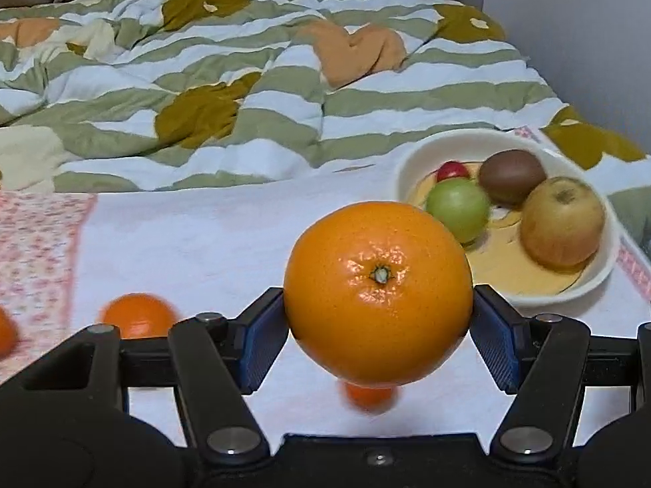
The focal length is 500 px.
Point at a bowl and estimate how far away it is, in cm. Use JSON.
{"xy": [466, 145], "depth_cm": 46.6}
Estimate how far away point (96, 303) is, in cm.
31.2
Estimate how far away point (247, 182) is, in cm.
63.9
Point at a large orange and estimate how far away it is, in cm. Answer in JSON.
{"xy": [378, 283], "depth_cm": 12.7}
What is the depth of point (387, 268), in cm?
12.9
